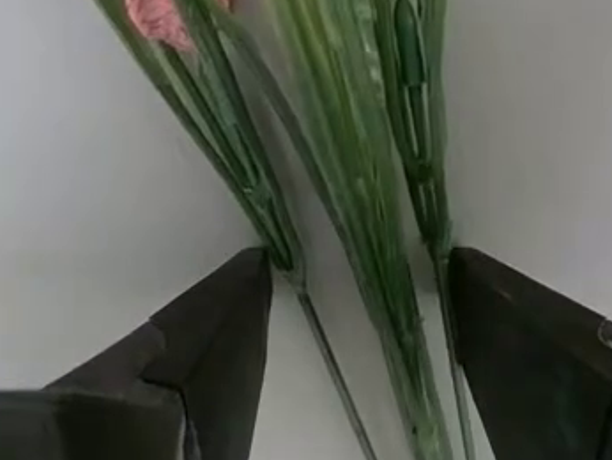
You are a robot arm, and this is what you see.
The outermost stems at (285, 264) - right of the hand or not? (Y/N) N.
